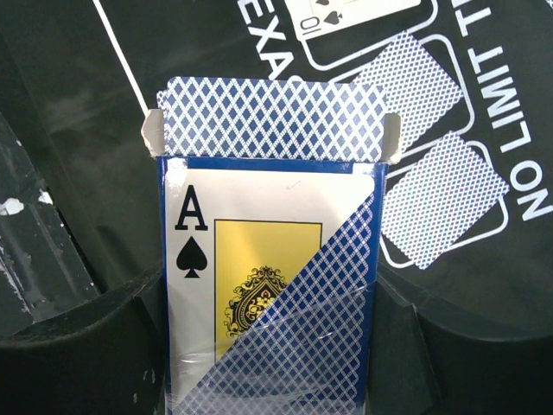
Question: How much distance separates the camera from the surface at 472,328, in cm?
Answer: 7.5 cm.

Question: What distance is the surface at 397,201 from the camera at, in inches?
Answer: 11.0 in.

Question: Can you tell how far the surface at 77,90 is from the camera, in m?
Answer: 0.280 m.

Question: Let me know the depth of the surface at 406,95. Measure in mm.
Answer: 267 mm.

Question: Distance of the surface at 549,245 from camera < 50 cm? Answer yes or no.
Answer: Yes.

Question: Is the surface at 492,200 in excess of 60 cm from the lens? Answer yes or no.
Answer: No.

